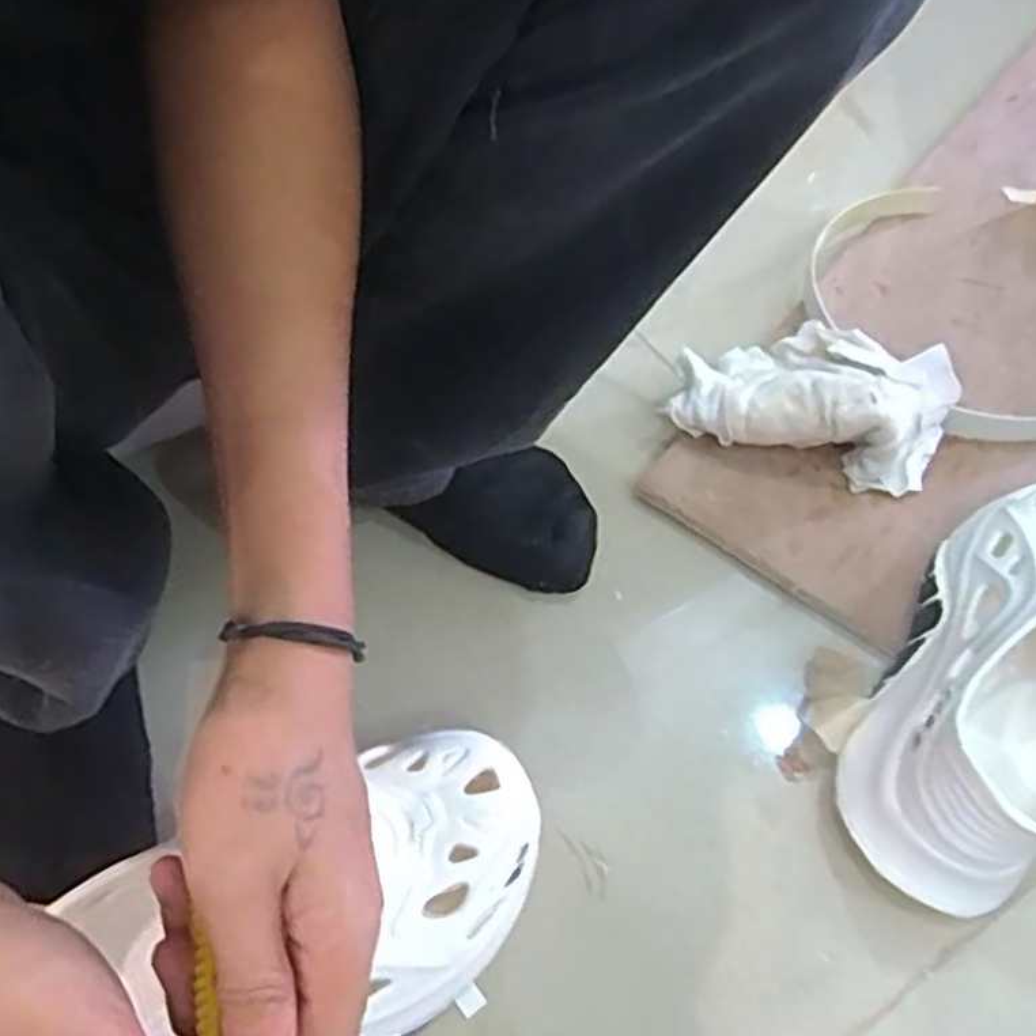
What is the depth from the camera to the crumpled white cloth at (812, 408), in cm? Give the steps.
Opposite edges: (680, 356), (952, 411)
Physical span across the view ≈ 17.5 cm
Apparent span = √((952 - 680)² + (411 - 356)²) = 278 px
Focal length ≈ 910 px
Distance = focal length · physical span / apparent span = 910 · 17.5 / 278 = 57.3 cm
